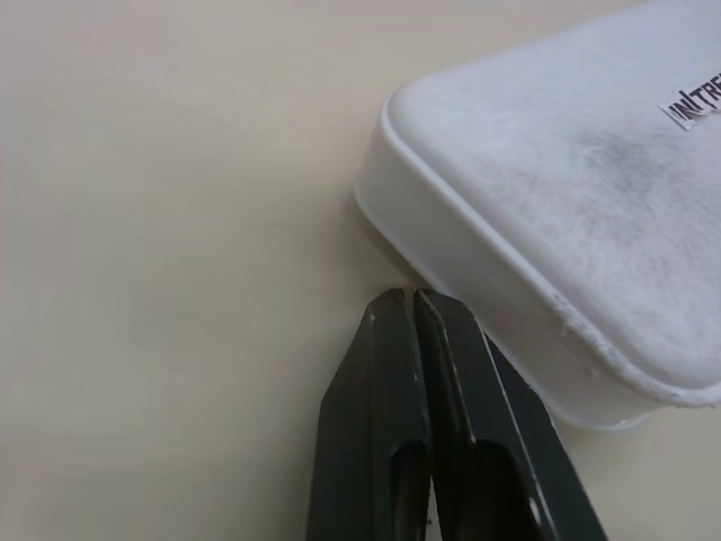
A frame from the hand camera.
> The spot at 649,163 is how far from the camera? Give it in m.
0.094 m.
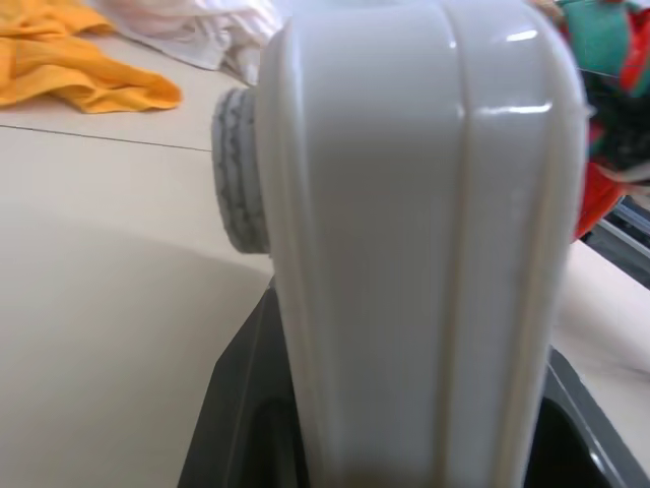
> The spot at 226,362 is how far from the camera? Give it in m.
0.067 m.
